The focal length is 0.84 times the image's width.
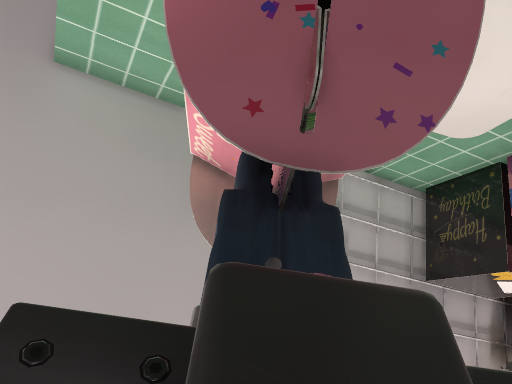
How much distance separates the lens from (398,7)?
0.329 feet

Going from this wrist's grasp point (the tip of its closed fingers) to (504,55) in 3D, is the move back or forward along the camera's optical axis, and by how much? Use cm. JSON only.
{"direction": "forward", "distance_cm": 11.6}

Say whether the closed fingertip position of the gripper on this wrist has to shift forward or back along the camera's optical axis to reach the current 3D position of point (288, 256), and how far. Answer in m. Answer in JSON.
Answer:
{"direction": "back", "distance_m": 0.051}

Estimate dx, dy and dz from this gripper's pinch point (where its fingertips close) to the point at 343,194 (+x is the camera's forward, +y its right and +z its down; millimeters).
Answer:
(316, 89, 6)

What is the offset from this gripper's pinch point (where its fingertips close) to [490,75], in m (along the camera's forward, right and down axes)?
(0.135, 0.152, -0.075)

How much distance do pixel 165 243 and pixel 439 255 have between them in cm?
29.8

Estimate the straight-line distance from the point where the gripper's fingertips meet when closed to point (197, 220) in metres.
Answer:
0.060

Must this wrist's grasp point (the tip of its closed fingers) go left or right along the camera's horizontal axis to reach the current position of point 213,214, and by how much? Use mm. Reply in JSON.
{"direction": "left", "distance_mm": 27}

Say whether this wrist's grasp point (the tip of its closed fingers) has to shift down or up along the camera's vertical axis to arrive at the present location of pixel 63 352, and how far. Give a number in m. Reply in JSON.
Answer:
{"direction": "down", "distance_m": 0.028}

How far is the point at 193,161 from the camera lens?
0.220 meters

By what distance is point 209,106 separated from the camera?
9.2 cm

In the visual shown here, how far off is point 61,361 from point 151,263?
0.313 m

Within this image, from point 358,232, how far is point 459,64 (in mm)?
389

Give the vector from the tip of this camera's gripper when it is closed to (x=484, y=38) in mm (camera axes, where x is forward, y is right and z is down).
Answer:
(105, 132, -90)

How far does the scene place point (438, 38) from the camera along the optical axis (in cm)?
9.9

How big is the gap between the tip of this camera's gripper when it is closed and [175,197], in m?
0.249

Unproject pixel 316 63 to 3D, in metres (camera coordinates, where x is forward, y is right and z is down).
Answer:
(0.092, 0.013, -0.027)

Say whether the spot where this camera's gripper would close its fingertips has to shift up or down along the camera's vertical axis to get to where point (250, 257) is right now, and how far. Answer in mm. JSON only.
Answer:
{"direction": "down", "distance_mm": 19}

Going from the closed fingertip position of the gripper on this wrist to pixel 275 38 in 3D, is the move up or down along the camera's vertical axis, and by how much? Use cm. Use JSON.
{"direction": "up", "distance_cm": 3.1}

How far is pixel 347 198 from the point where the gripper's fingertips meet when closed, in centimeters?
33.6
